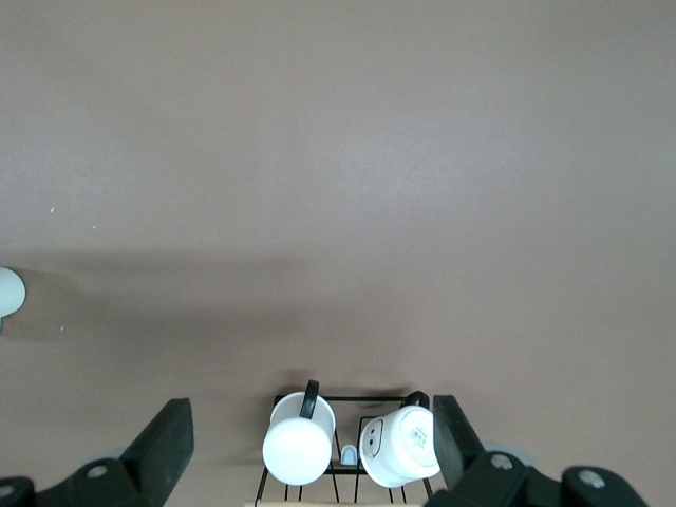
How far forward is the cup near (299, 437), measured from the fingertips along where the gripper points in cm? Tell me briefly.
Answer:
Roughly 32.0 centimeters ahead of the tips.
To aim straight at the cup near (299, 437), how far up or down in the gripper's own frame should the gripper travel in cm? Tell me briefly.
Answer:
Target offset 20.5 centimeters down.
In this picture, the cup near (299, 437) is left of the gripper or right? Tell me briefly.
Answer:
From what I can see, left.
